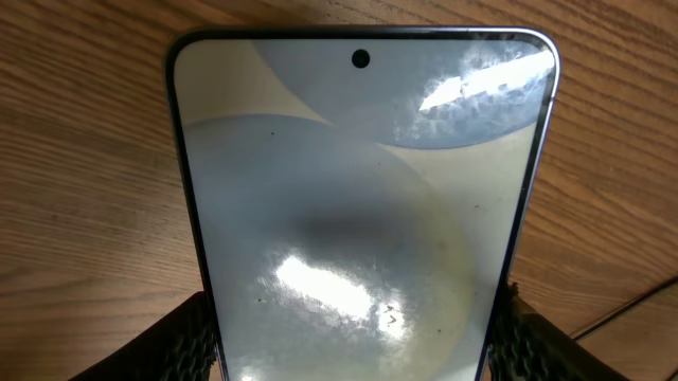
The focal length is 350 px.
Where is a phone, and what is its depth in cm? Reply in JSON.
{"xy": [361, 131], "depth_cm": 6.8}
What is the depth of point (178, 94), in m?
0.066
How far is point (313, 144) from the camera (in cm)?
6.9
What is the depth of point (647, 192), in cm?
26.6
